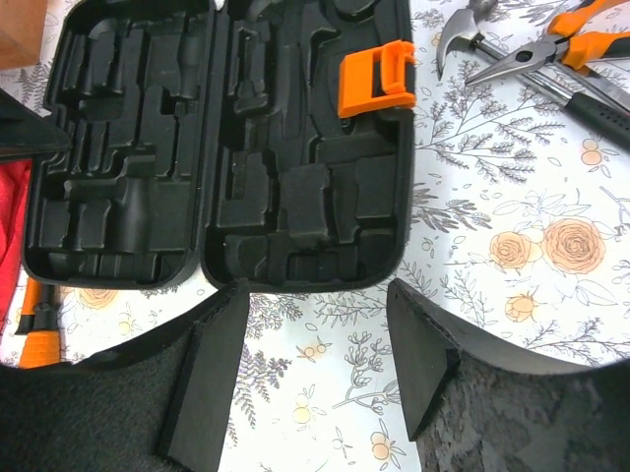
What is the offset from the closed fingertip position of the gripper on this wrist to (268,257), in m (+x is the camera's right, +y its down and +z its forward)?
(-0.034, -0.007, 0.119)

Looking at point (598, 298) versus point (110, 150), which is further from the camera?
point (110, 150)

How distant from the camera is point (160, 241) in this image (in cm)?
29.0

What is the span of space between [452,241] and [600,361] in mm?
119

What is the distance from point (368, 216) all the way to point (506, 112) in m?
0.142

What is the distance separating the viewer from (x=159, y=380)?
2.74 inches

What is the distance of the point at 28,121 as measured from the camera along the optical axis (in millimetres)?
287

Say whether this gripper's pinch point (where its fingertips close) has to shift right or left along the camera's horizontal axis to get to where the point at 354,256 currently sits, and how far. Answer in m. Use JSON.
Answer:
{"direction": "right", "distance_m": 0.024}

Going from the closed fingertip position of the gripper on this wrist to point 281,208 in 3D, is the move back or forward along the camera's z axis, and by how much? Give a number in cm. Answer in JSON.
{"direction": "forward", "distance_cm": 12.2}

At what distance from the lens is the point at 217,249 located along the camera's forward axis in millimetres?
277

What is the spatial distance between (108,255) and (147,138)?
0.316ft

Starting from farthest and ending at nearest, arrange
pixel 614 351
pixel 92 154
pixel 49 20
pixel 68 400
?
pixel 49 20, pixel 92 154, pixel 614 351, pixel 68 400

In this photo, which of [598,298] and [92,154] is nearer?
[598,298]

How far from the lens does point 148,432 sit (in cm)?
6.5

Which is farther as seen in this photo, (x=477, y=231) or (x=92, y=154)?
(x=92, y=154)

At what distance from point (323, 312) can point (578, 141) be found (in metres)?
0.219

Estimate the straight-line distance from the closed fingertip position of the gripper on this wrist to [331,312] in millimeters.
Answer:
133

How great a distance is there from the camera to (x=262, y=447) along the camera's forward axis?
0.268 metres

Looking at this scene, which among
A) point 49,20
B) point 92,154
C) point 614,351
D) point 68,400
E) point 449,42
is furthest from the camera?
point 49,20

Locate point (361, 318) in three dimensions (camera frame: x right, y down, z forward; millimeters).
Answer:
(31, 55, 273)

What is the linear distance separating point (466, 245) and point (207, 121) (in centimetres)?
21.1

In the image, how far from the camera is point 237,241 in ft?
0.918

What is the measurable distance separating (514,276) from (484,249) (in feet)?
0.087

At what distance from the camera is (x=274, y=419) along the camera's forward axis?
0.886 feet

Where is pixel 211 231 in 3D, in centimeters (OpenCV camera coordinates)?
(-7.6, -0.6, 27.5)

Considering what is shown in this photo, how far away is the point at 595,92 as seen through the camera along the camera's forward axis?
0.273 m

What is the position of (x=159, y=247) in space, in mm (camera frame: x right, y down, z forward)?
(-120, 5, 290)
